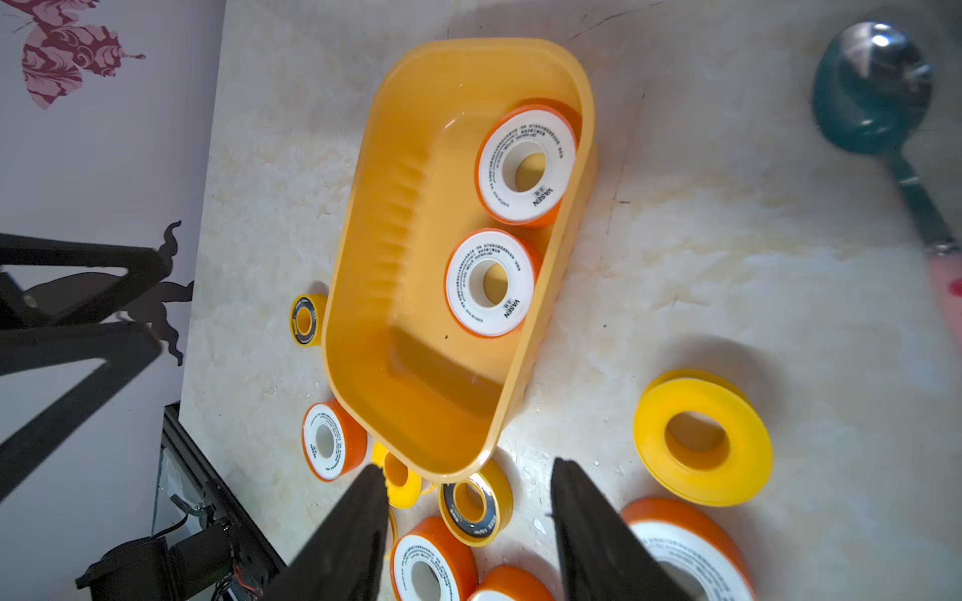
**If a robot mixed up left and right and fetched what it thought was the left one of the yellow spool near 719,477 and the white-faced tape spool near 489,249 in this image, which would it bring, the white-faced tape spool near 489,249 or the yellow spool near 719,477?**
the yellow spool

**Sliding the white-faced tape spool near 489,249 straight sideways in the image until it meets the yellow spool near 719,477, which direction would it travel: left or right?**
right

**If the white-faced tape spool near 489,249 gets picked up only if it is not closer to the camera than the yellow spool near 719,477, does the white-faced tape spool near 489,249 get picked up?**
yes

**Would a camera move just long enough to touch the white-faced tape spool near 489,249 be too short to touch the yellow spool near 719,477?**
no

